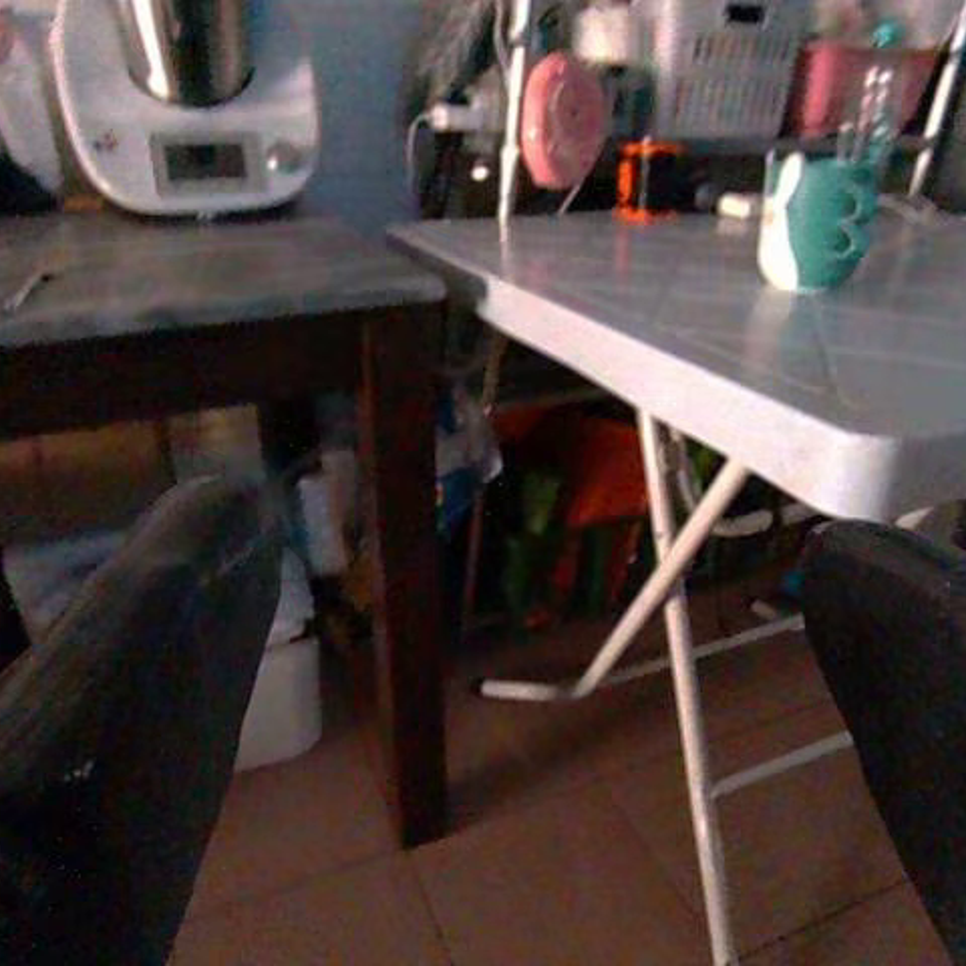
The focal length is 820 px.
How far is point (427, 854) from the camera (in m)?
1.011
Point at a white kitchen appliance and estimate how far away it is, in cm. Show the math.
Pixel: (190, 99)
Opposite edges: (63, 107), (316, 107)
Apparent span = 316 − 63 = 253 px
Real span ≈ 27.9 cm
Depth = focal length × real span / apparent span = 820 × 27.9 / 253 = 90.4 cm
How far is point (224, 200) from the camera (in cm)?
93.2
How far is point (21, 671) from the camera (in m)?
0.064
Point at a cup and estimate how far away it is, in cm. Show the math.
Pixel: (820, 200)
Opposite edges: (810, 291), (825, 157)
Apparent span = √((825 − 810)² + (291 − 157)²) = 135 px
Real span ≈ 9.8 cm
Depth = focal length × real span / apparent span = 820 × 9.8 / 135 = 59.5 cm
